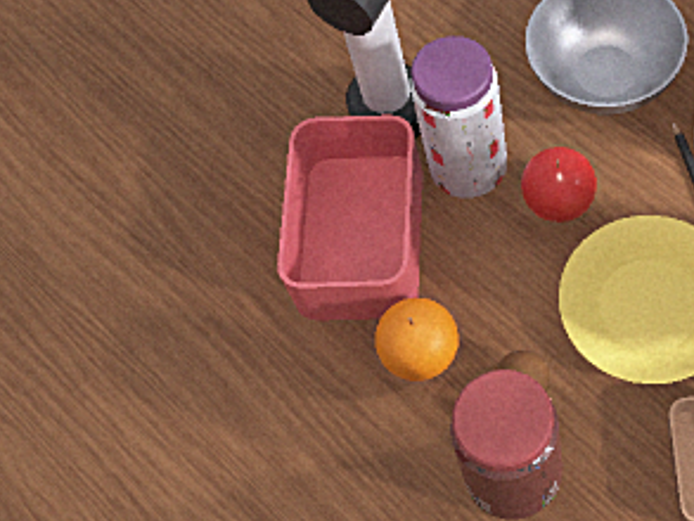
Prompt: Guess how far the spot at (292, 228) is from the lens.
(A) 217.1 cm
(B) 455.1 cm
(C) 953.9 cm
(D) 103.6 cm
Response: D

Prompt: From the camera's point of view, is the spot at (100, 512) or the spot at (197, 31) farther away?
(A) the spot at (100, 512)
(B) the spot at (197, 31)
Response: B

Prompt: Kindly provide the distance between the spot at (574, 216) and the spot at (463, 200).
(A) 10.2 cm
(B) 3.8 cm
(C) 6.2 cm
(D) 2.3 cm
Response: A

Prompt: is the bowl near (607, 43) closer than 80 cm to the camera
(A) No
(B) Yes
Response: A

Prompt: Distance of the spot at (463, 200) from the lens?
(A) 107.0 cm
(B) 230.1 cm
(C) 495.0 cm
(D) 49.7 cm
Response: A

Prompt: What's the as-the-crow-flies distance from the spot at (586, 335) to the bowl near (607, 43)?
(A) 28.5 cm
(B) 45.3 cm
Response: A

Prompt: Looking at this photo, what's the depth of the spot at (586, 335)?
(A) 98.2 cm
(B) 58.9 cm
Response: A

Prompt: Where along the depth axis is the spot at (323, 126), counting from the camera?
(A) 18.1 cm
(B) 32.7 cm
(C) 105.9 cm
(D) 58.8 cm
Response: C

